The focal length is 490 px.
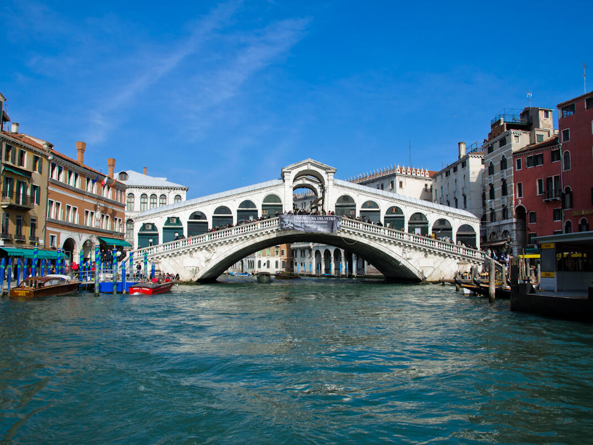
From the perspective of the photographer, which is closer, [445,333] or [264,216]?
[445,333]

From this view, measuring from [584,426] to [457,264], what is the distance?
24.4 metres

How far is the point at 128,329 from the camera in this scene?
12.1 meters

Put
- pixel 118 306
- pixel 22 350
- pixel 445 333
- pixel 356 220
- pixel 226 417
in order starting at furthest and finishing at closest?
pixel 356 220 > pixel 118 306 > pixel 445 333 > pixel 22 350 > pixel 226 417

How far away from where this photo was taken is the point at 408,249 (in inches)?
1133

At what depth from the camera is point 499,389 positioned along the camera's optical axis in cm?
699

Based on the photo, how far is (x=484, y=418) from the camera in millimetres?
5846

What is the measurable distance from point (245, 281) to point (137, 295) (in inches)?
774

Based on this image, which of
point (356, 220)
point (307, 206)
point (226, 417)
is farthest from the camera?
point (307, 206)

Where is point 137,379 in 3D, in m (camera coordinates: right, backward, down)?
(-2.40, -7.55, 2.38)

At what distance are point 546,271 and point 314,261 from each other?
1657 inches

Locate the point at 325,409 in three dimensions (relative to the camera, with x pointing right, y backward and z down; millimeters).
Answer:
(364, -6199, 2348)

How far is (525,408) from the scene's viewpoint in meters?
6.18

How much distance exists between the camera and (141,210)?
40.9 meters

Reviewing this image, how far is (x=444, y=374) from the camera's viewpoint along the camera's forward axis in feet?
25.5

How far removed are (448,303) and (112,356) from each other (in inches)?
510

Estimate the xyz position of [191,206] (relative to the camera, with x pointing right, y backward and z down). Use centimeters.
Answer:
(-693, -3272, -103)

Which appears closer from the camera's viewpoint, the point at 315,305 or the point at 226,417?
the point at 226,417

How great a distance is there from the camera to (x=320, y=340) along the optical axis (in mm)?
10661

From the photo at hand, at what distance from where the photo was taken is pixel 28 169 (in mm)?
23842

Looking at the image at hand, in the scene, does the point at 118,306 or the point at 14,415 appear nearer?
the point at 14,415

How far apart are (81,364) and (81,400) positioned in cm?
200

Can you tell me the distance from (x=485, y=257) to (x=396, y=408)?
23.8m
